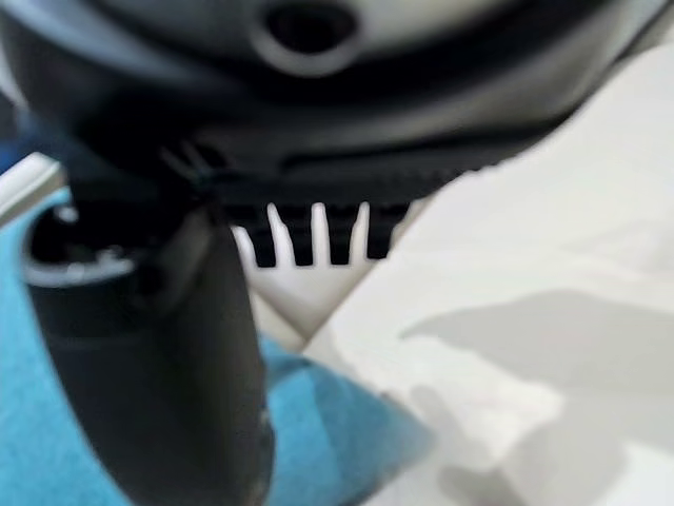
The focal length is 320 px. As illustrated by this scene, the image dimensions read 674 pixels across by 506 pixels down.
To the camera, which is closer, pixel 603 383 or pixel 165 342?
pixel 165 342

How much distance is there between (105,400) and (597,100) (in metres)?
0.522

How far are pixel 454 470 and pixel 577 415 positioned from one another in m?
0.081

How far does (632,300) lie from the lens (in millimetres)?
201

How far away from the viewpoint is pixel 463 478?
0.199 m

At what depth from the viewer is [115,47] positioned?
0.041m

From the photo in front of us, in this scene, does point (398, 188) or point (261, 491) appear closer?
point (398, 188)

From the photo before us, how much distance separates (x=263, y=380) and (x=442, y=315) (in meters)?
0.252

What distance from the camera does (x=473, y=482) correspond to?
0.637 ft

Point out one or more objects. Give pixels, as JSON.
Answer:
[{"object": "blue cushion", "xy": [317, 423]}]

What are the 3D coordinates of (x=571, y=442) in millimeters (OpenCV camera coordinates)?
(130, 99, 175)

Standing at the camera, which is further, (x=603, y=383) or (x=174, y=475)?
(x=603, y=383)

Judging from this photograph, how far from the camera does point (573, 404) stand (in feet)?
0.611

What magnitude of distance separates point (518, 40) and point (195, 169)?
0.179 ft

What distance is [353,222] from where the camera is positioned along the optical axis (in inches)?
4.24

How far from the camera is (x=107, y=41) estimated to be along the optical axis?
0.041 metres

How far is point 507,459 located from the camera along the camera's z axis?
19.1 centimetres

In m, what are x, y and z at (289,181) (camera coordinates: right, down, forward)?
(-0.010, -0.017, 0.065)
